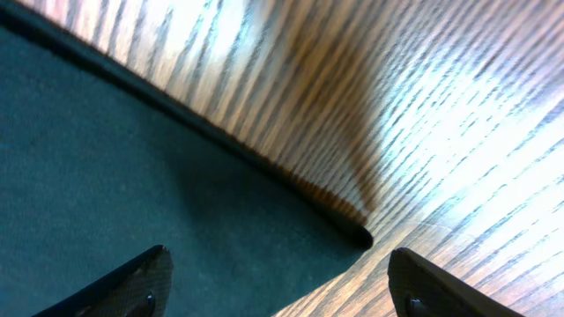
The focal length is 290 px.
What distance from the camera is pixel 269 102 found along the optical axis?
0.088 meters

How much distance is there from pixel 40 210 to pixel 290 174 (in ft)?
0.356

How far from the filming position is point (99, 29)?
0.265 feet

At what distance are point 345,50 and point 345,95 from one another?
0.013 m

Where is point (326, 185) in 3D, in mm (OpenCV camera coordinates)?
(17, 10, 102)

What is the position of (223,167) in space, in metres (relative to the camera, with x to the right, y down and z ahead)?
(-0.020, 0.004, 0.101)

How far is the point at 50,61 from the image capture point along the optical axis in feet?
0.282

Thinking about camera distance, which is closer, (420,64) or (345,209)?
(420,64)

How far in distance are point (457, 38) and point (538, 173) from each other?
56 millimetres

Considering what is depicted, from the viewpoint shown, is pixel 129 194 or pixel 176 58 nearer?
pixel 176 58

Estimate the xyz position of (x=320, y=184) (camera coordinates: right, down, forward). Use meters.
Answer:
(0.015, 0.010, 0.102)

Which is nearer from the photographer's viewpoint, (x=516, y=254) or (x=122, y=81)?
(x=122, y=81)

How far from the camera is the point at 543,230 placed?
105mm

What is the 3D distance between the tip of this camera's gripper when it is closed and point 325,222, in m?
0.026

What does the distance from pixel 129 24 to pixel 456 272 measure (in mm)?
151

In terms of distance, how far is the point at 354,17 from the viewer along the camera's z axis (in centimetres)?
7.4

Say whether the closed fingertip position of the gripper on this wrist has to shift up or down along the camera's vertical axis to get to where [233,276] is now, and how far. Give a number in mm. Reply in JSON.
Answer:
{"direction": "down", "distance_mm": 21}

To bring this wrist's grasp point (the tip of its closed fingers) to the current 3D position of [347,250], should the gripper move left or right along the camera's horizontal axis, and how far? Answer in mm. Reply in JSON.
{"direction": "right", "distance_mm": 28}

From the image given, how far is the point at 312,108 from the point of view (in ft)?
0.289

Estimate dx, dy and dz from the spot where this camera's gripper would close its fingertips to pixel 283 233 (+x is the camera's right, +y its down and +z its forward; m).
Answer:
(0.002, -0.004, 0.020)

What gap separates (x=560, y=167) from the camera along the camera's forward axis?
0.300ft

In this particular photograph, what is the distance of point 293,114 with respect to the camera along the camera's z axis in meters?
0.090

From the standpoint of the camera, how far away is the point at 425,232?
0.362ft

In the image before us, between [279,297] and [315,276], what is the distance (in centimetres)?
2.4

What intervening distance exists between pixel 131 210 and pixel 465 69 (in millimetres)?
126
